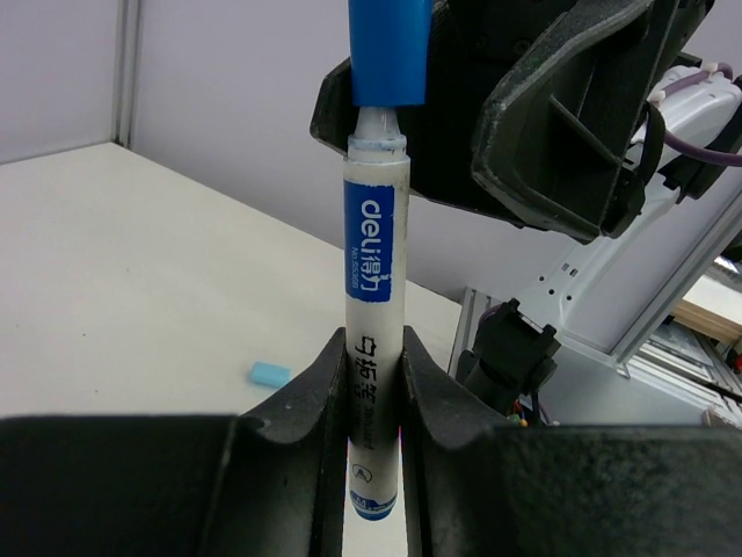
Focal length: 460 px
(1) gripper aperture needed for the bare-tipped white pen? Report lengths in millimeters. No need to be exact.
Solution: About 14 millimetres.
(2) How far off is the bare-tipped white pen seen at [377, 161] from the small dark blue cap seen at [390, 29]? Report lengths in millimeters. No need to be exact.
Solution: About 25 millimetres.
